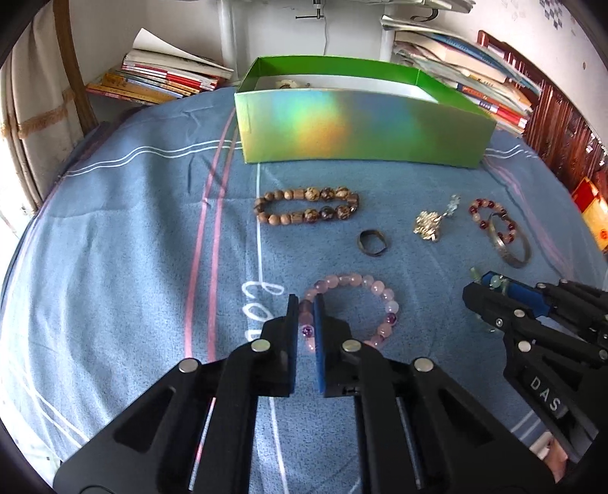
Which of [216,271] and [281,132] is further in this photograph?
[281,132]

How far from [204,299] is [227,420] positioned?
3.87 inches

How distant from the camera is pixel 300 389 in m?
0.103

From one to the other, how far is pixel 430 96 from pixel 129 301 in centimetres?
45.1

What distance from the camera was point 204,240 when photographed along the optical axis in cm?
15.8

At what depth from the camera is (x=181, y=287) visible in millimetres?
135

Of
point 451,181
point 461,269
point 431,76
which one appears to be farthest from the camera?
point 431,76

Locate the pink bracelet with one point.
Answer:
[374,289]

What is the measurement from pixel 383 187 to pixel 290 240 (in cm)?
9.8

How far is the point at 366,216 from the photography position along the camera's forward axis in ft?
0.567

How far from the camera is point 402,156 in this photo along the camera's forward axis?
21.2 cm

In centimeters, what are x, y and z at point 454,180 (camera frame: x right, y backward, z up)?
(16.2, -20.7, 6.5)

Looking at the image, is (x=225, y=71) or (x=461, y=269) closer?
(x=461, y=269)

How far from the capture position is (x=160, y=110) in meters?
0.316

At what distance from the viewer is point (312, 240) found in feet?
0.521

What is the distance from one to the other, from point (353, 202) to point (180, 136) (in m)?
0.241

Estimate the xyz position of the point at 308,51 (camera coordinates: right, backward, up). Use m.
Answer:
(0.011, -0.419, 0.449)

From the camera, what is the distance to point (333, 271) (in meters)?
0.145
